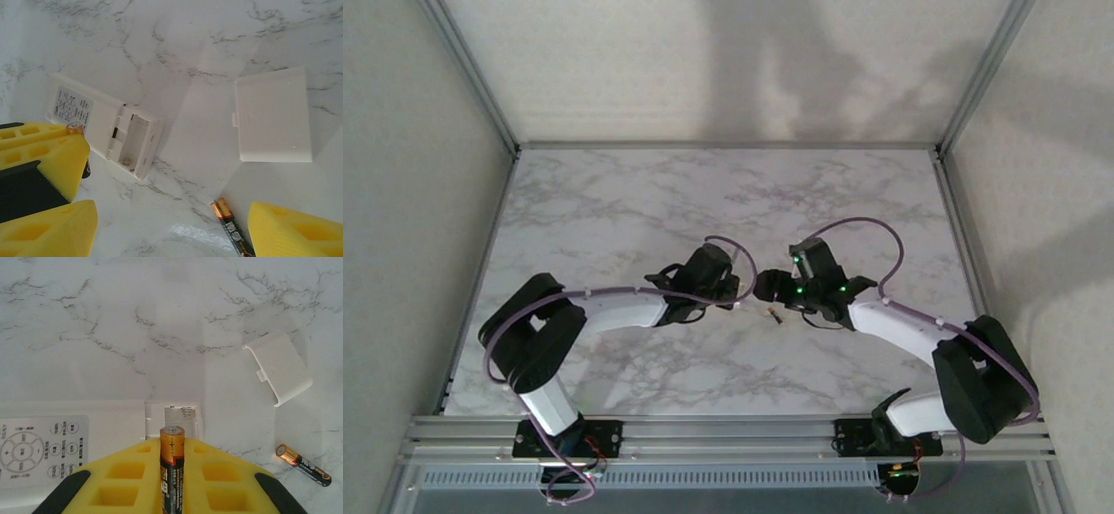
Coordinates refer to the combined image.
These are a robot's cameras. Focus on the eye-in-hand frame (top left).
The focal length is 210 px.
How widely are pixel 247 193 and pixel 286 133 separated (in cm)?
4.7

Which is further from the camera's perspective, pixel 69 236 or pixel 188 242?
pixel 188 242

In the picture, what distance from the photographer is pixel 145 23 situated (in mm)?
186

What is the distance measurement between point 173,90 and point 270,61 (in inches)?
2.86

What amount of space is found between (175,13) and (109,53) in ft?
0.258

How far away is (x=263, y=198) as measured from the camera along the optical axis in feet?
0.439

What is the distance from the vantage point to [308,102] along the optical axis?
0.122m

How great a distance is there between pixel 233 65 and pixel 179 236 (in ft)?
0.443

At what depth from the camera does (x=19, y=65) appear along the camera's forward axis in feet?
1.014

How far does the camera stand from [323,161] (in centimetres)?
11.8

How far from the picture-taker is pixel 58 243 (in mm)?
64

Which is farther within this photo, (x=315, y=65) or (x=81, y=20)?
(x=81, y=20)

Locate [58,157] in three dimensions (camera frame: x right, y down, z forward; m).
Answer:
(-0.063, 0.015, 0.117)

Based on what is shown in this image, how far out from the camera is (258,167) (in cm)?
13.6

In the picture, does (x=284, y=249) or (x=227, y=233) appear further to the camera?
(x=227, y=233)

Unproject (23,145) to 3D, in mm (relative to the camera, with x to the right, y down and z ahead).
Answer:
(-91, 9, 129)

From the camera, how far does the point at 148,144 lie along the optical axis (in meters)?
0.167
